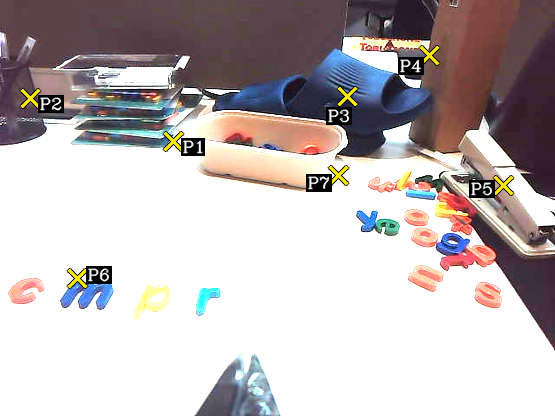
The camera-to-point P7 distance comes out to 0.48 m.
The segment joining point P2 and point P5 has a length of 0.60 m.
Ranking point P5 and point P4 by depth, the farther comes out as point P4.
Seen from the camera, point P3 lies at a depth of 0.49 m.
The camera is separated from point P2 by 0.54 m.
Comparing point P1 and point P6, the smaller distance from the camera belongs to point P6.
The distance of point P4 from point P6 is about 0.49 m.
